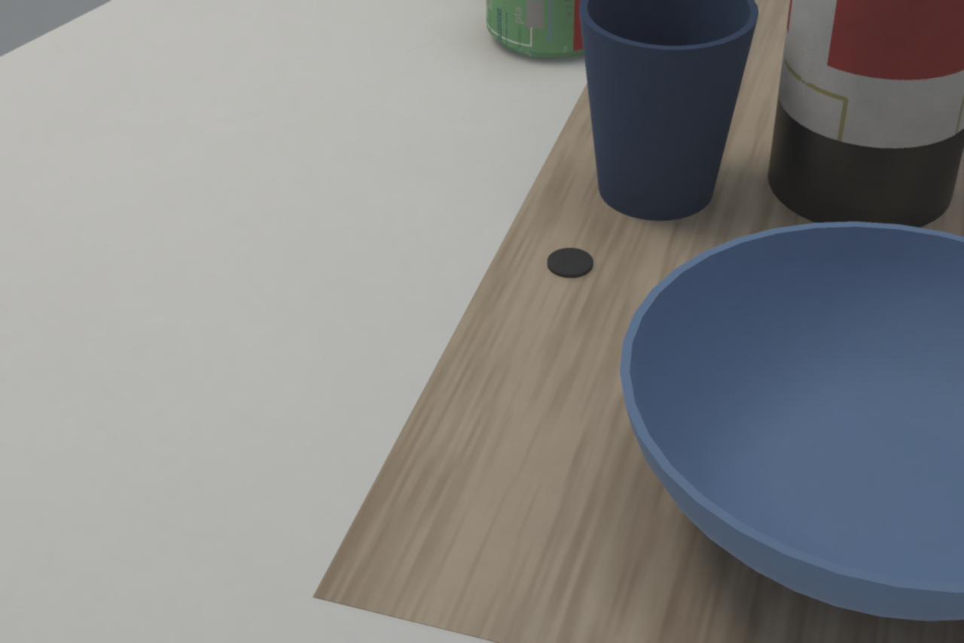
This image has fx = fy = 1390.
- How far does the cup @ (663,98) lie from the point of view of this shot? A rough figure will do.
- 0.52 m
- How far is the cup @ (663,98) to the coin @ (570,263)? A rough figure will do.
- 0.07 m
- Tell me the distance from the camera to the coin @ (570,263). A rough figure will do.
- 0.54 m
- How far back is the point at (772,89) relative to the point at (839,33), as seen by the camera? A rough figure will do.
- 0.14 m
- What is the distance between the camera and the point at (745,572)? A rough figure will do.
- 0.42 m
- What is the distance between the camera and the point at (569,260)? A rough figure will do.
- 0.54 m
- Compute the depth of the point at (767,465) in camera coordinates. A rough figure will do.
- 0.45 m
